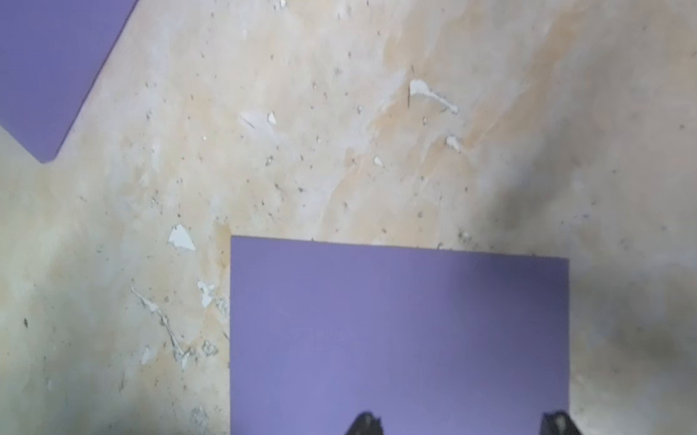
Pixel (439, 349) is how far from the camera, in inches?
about 5.4 in
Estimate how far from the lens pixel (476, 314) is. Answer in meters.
about 0.128 m
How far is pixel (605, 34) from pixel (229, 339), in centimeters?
about 18.6 cm
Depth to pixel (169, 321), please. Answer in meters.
about 0.236 m
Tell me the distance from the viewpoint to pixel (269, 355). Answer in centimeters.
about 19.0 cm
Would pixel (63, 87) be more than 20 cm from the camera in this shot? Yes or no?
yes
